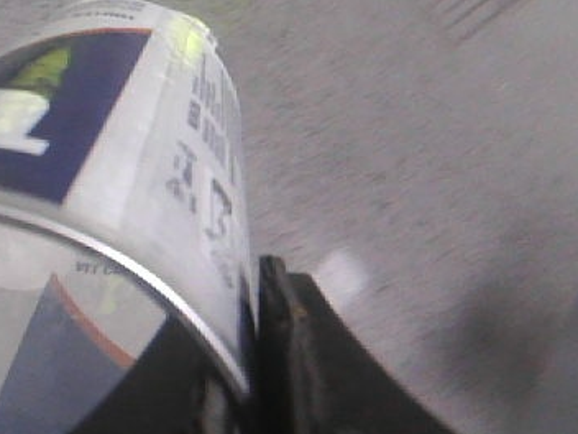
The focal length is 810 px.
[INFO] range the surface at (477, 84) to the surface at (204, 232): 0.556 m.
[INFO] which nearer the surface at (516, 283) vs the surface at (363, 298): The surface at (363, 298).
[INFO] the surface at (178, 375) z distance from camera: 0.086 m.
